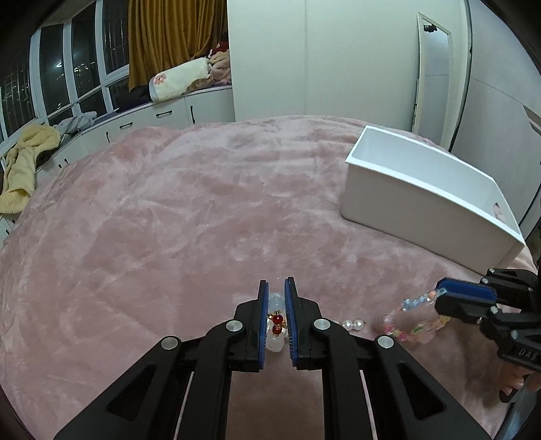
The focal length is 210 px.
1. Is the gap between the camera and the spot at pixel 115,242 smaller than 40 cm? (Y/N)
Y
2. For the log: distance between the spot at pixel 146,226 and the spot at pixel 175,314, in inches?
around 5.5 in
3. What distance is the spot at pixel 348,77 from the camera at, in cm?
around 91.0 cm
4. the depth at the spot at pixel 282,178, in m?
around 0.346 m
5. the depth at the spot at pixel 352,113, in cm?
around 109.4 cm
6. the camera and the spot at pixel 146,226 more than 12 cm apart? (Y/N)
Y
